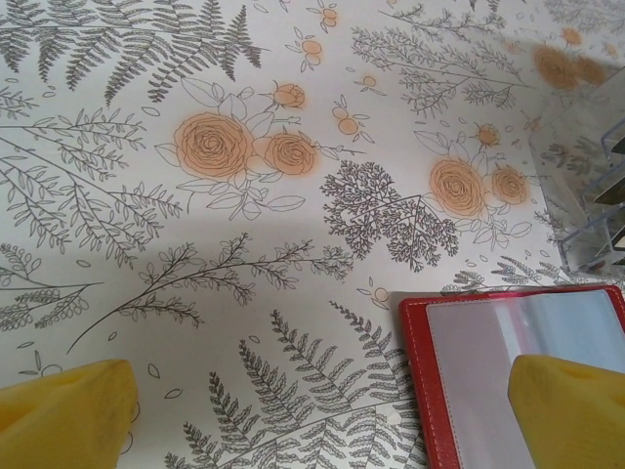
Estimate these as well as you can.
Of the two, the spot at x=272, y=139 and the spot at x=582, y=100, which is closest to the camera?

Closer: the spot at x=272, y=139

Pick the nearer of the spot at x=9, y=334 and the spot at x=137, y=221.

Should be the spot at x=9, y=334.

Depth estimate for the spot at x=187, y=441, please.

Maybe 14.9 centimeters.

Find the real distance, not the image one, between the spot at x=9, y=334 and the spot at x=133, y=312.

roughly 4.4 centimeters

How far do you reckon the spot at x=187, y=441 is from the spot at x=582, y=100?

Just about 36.7 centimeters.

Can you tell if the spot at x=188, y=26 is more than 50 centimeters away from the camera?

No

